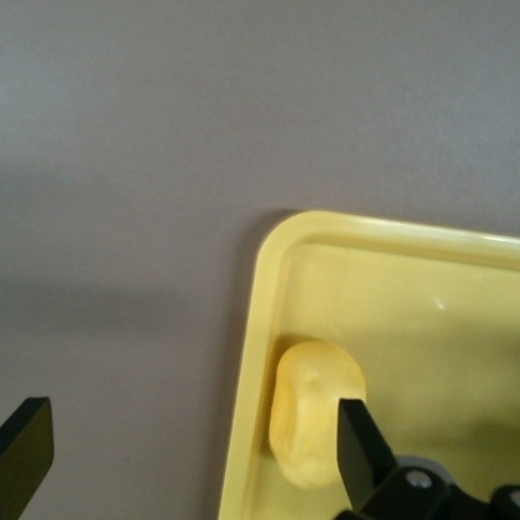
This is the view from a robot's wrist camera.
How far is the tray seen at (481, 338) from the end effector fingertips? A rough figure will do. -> My estimate: 24 cm.
